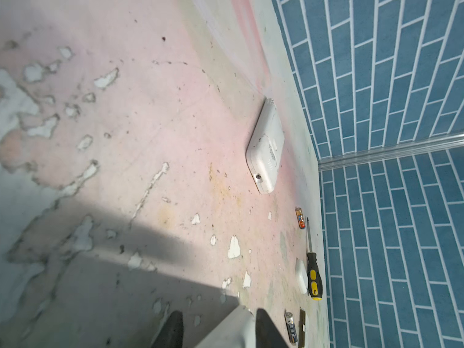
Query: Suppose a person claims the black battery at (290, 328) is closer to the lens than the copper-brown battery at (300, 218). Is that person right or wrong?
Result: right
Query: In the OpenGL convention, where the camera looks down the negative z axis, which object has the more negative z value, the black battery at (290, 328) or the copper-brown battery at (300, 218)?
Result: the copper-brown battery
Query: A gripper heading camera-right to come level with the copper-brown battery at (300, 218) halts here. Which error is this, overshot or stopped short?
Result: stopped short
